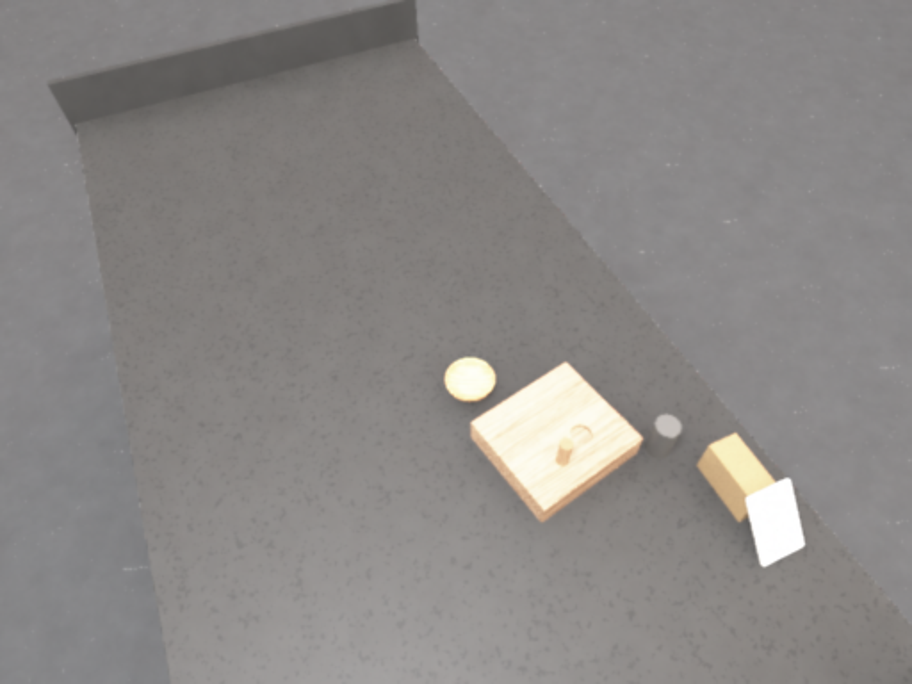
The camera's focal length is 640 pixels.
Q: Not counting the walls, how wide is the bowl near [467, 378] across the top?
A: 8 centimetres.
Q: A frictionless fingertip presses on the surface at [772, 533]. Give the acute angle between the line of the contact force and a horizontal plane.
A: 44 degrees.
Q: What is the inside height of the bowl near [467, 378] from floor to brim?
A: 2 centimetres.
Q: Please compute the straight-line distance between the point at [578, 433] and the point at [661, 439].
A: 13 centimetres.
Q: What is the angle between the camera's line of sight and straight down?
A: 37 degrees.
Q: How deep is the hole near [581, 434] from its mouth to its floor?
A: 1 centimetre.
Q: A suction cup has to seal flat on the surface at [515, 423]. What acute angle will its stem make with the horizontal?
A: 90 degrees.
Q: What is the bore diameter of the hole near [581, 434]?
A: 4 centimetres.
